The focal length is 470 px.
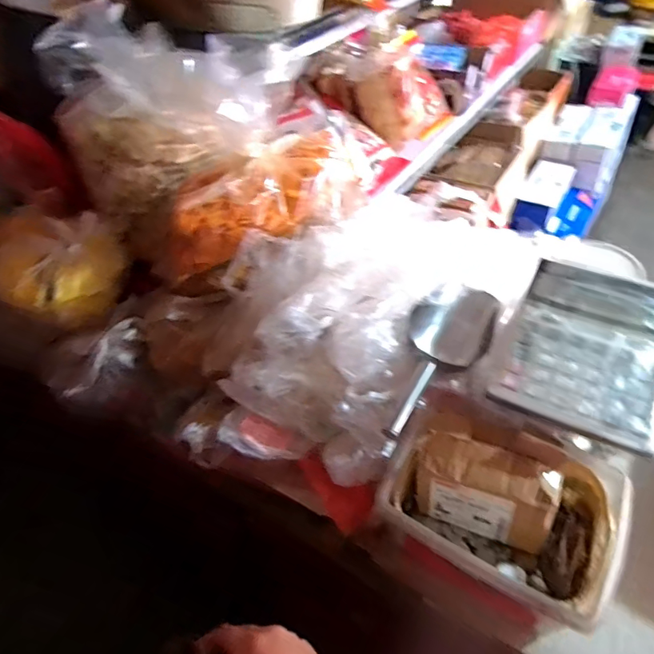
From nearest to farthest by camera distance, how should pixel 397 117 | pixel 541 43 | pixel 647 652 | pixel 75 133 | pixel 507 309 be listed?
pixel 647 652 → pixel 507 309 → pixel 75 133 → pixel 397 117 → pixel 541 43

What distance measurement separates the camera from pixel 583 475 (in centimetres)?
47.2

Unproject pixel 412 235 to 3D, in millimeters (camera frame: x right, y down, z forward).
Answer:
(118, -126, 643)

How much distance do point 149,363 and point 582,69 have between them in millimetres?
2389

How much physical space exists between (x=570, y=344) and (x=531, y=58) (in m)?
1.830

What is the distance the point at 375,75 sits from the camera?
43.43 inches

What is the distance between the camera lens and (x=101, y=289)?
754 millimetres

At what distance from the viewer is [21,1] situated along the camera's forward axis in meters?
0.852

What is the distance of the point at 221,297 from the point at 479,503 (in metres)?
0.440

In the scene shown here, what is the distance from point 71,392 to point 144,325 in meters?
0.143

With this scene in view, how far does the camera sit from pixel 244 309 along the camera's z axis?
2.140 feet

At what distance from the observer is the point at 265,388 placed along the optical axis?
0.574 metres

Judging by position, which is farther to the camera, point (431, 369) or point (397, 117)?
point (397, 117)

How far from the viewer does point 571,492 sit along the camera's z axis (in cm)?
49.7

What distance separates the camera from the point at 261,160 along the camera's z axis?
2.275ft

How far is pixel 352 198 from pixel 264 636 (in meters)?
0.577

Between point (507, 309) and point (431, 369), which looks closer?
point (431, 369)

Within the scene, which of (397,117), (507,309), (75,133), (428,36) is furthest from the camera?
(428,36)

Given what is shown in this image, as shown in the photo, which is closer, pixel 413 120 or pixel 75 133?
pixel 75 133

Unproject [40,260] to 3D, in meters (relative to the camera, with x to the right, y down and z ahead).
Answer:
(-0.448, -0.104, 0.732)

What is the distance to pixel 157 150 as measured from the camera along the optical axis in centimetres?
71.1

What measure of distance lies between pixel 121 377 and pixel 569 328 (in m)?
0.607

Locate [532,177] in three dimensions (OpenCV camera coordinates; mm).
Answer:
(801, -583, 1823)
